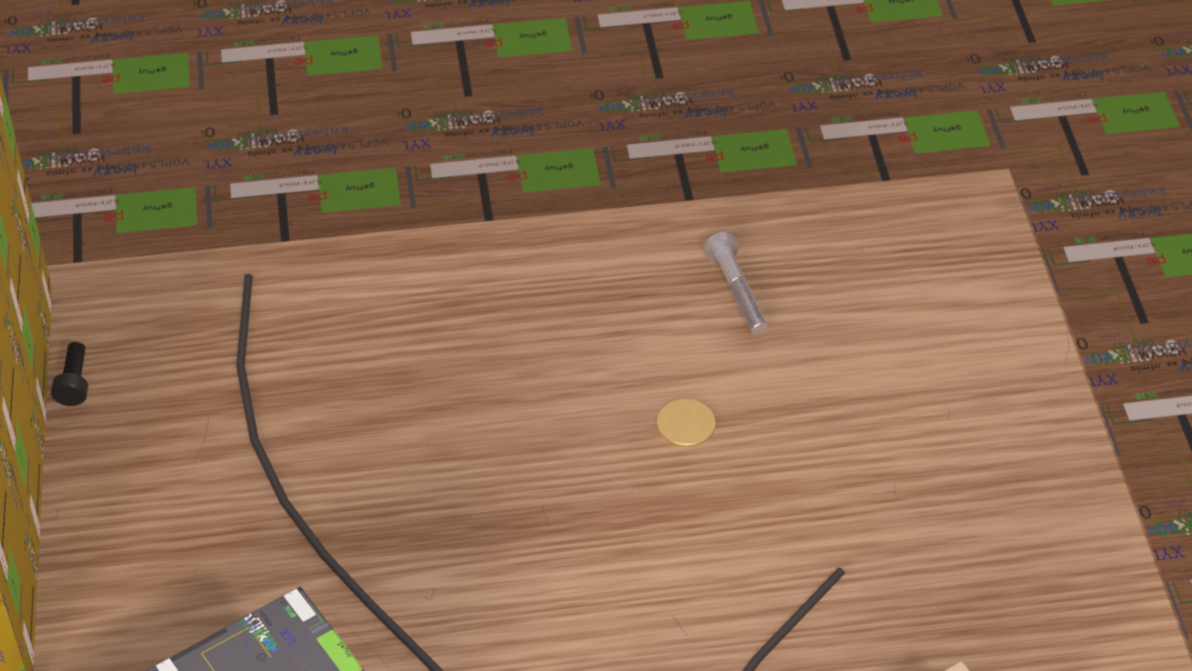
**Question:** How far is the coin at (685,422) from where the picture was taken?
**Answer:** ~102 cm

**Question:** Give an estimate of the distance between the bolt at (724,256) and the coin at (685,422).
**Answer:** ~9 cm

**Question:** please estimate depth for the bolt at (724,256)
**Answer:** ~107 cm

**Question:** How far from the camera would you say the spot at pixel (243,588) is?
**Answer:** ~96 cm

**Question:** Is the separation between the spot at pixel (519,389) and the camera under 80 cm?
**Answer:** No

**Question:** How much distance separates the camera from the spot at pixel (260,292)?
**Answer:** ~107 cm

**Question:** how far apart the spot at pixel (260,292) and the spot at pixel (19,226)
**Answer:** ~12 cm

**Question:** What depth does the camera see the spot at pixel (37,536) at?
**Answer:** ~97 cm

